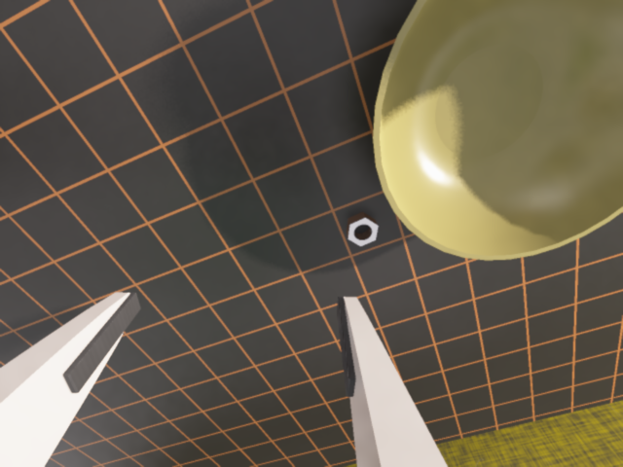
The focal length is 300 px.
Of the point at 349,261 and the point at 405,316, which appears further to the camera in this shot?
the point at 405,316

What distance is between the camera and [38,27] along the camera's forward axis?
156 mm

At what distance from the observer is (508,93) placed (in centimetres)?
17.4

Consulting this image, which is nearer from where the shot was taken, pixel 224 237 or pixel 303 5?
pixel 303 5

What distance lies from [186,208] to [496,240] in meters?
0.198

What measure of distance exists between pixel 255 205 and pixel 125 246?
10.1cm

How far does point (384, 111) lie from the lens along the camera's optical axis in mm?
148

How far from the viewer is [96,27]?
6.16 inches

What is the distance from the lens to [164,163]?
191 mm

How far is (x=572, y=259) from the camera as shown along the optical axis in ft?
0.778

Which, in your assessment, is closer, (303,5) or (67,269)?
(303,5)

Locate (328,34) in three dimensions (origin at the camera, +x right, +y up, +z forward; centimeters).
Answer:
(0.9, 10.6, 16.1)

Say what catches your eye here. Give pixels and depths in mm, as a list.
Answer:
- bowl [503, 124]: 182 mm
- nut [364, 235]: 215 mm

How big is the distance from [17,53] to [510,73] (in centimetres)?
26.7

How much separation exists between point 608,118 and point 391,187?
5.02 inches

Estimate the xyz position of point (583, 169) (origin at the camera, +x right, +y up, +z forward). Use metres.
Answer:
(0.158, 0.037, 0.176)

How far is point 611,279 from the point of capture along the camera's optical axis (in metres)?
0.248

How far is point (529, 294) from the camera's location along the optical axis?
9.96 inches
